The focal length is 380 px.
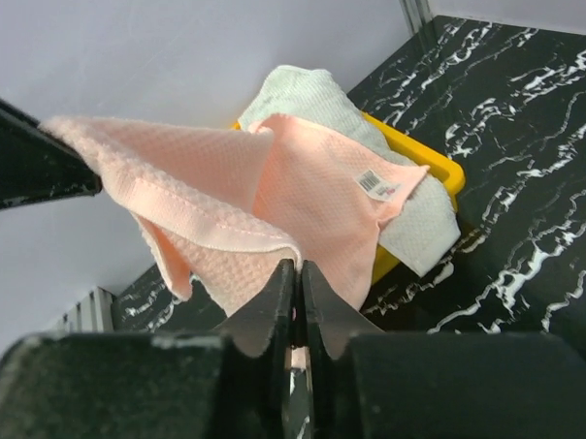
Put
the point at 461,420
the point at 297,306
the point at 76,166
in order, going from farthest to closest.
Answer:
1. the point at 76,166
2. the point at 297,306
3. the point at 461,420

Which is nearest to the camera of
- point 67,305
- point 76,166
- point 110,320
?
point 76,166

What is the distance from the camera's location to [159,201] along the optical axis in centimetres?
14.3

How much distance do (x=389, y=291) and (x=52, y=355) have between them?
1.224ft

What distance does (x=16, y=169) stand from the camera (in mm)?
130

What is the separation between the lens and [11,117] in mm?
129

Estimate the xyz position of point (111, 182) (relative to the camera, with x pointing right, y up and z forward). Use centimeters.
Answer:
(-6.8, 1.4, 14.2)

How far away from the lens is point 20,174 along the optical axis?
0.430 feet

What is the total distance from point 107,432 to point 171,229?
0.120 m

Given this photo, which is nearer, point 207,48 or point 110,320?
point 207,48

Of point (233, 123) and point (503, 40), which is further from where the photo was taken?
point (233, 123)

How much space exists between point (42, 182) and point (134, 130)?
0.048m

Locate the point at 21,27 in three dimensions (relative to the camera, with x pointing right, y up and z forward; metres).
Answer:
(-0.314, 0.222, 0.443)

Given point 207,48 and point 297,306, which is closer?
point 297,306

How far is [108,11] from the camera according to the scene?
47.0 centimetres

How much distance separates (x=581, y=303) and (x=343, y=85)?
20.03 inches

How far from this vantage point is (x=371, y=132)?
413mm

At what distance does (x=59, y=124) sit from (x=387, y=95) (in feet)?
1.653

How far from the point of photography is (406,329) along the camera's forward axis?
0.351 meters

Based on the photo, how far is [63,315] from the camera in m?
0.657

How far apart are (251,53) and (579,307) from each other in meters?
0.515

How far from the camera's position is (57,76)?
48.2cm

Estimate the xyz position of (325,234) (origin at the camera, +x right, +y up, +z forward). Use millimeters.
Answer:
(30, -14, 355)
